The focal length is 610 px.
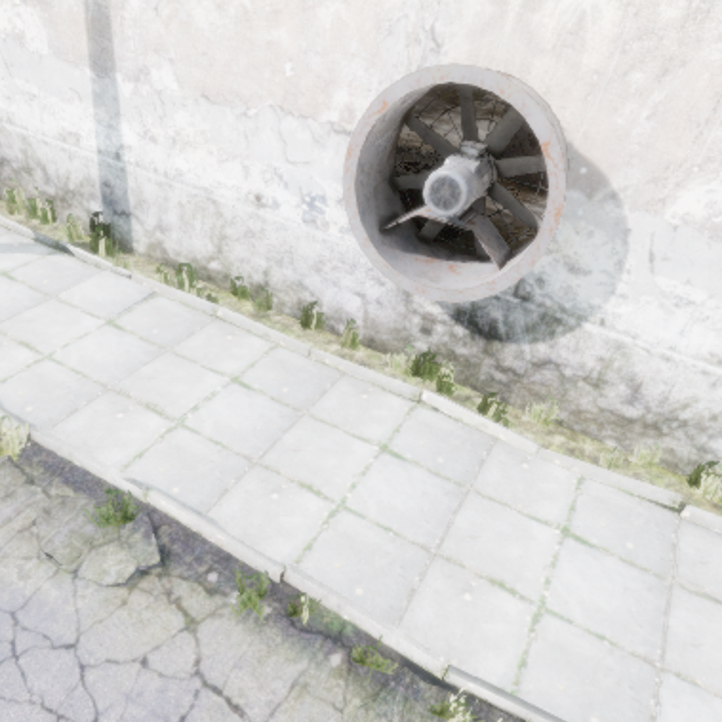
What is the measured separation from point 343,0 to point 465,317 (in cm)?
355

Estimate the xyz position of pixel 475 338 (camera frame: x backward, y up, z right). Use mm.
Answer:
(-7525, 236, 1337)

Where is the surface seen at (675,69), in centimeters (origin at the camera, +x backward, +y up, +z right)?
(-560, 241, 260)

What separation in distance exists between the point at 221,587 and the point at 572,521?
3.57 meters

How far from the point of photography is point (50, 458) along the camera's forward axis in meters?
5.73

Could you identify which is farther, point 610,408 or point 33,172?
point 33,172

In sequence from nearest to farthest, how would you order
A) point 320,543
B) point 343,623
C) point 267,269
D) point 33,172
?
point 343,623 → point 320,543 → point 267,269 → point 33,172

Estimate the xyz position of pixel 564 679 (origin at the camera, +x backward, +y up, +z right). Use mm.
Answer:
(-4782, -2538, 1597)

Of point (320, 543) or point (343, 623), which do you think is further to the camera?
point (320, 543)

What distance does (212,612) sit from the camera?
4.69m

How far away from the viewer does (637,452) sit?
23.9 feet

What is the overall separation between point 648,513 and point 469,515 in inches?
77.5

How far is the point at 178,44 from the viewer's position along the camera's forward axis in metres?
7.51

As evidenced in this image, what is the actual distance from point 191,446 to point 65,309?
3.17 meters

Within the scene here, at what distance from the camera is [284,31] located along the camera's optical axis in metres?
6.88

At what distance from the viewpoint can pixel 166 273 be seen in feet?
28.6

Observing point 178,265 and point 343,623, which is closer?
point 343,623

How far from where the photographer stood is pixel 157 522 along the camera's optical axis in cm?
532

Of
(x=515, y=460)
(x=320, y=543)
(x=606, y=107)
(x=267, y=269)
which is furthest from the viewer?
(x=267, y=269)

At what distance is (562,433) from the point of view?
7.43 meters

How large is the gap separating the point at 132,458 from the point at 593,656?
4551 millimetres

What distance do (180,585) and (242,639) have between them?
28.3 inches

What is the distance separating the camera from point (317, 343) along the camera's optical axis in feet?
26.8
